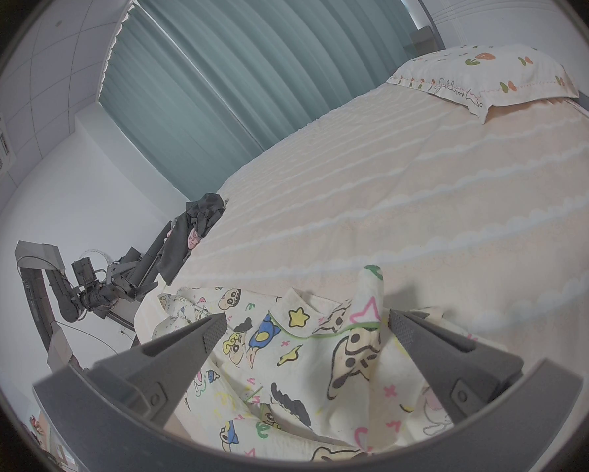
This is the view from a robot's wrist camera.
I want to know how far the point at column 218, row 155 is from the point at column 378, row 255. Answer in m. approximately 2.014 m
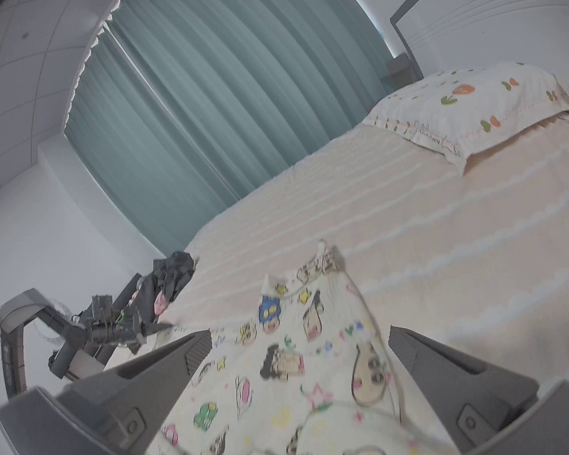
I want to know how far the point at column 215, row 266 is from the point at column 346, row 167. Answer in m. approximately 0.536 m
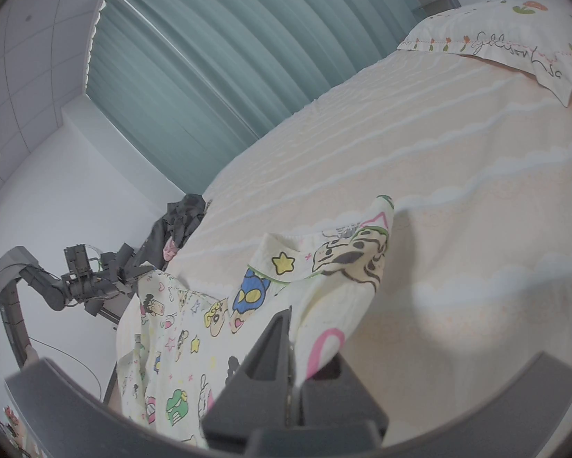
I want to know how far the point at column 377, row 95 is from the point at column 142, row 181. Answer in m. approximately 2.765 m
